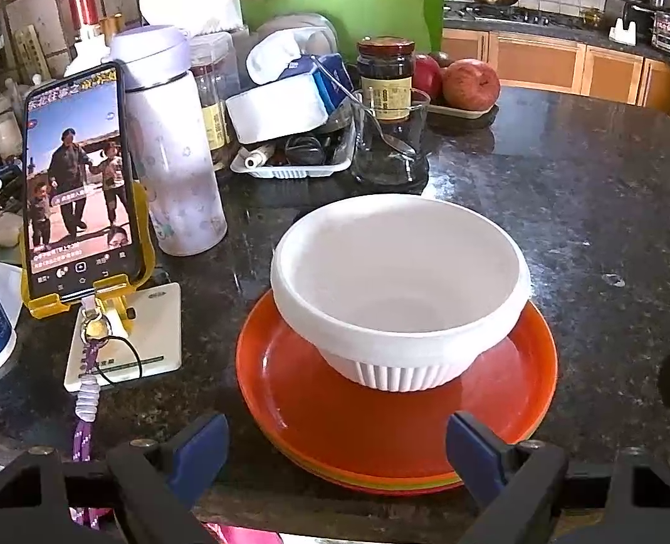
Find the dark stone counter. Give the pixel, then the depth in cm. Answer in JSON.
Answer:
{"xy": [617, 216], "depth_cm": 42.4}

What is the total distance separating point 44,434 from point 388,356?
24.5cm

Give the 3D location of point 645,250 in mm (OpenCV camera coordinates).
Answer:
(296, -27, 378)

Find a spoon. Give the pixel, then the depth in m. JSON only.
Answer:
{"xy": [390, 144], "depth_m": 0.474}

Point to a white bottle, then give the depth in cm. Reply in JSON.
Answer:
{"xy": [174, 153], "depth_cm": 34.9}

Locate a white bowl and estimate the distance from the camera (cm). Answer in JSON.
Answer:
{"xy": [400, 291], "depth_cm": 27.6}

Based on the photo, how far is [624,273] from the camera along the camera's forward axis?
0.35 metres

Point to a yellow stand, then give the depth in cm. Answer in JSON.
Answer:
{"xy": [49, 306], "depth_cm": 24.9}

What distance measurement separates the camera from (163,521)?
0.211 feet

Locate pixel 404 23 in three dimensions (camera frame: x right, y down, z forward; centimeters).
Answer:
(11.7, -42.8, 71.7)

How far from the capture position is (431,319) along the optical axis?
259 mm

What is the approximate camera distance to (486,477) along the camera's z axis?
0.10 metres

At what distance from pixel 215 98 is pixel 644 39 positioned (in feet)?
9.89

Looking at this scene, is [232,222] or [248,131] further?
[248,131]

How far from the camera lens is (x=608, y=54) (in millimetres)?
2229

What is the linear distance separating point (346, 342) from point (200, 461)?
0.313 feet

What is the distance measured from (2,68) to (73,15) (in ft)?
1.56

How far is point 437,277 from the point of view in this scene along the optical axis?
0.27 m

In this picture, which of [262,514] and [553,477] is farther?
[262,514]

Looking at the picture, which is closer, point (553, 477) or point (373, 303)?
point (553, 477)

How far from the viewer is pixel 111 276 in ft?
0.83

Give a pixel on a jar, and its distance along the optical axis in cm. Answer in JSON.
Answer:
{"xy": [386, 78], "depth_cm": 49.3}

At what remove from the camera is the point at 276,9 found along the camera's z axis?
2.313 feet
